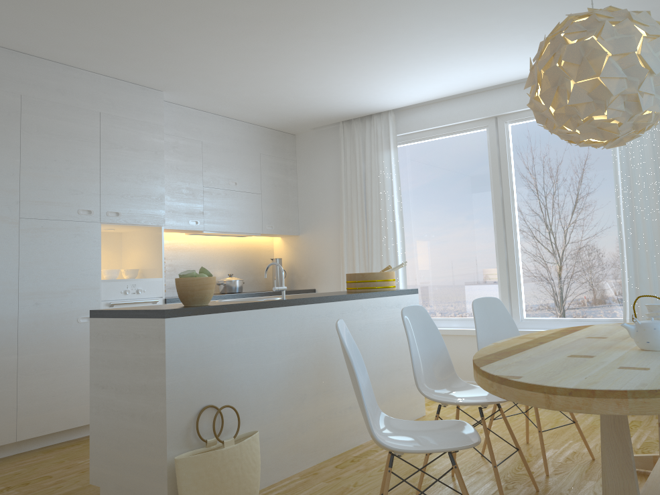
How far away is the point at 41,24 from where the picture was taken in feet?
11.8

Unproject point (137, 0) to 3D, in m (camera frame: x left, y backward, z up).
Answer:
(1.12, -3.34, 1.43)

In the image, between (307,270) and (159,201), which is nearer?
(159,201)

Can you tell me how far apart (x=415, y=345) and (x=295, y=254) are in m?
3.79

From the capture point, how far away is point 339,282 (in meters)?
6.32

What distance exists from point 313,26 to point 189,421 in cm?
254

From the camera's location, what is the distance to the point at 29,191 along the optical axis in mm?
4022

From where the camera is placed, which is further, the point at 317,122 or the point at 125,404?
the point at 317,122

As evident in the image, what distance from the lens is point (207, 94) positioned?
16.8ft

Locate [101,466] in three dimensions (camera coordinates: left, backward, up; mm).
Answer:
(1109, -2935, -1060)

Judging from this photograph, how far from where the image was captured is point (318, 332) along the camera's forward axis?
3573mm

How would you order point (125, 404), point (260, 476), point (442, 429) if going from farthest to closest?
point (260, 476)
point (125, 404)
point (442, 429)

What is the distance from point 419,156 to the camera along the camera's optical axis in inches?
231

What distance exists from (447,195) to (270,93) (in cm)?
194

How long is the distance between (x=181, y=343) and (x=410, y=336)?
110 cm

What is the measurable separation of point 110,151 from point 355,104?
2.30 meters

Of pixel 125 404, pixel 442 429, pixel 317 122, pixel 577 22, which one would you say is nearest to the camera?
pixel 442 429

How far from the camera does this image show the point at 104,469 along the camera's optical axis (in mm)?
2922

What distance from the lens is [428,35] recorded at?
405cm

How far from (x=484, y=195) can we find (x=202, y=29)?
9.76ft

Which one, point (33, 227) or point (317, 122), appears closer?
point (33, 227)

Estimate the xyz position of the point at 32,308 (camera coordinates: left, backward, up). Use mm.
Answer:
(2000, -4002, -408)

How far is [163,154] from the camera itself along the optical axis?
4.95 m
